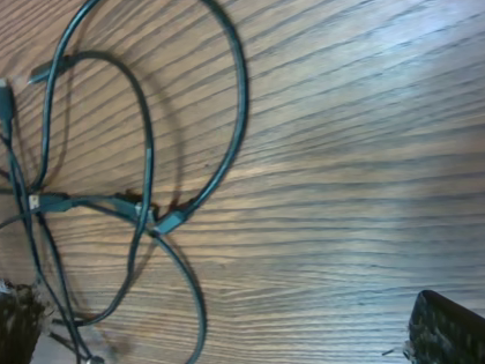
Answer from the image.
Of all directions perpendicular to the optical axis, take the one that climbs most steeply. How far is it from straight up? about 58°
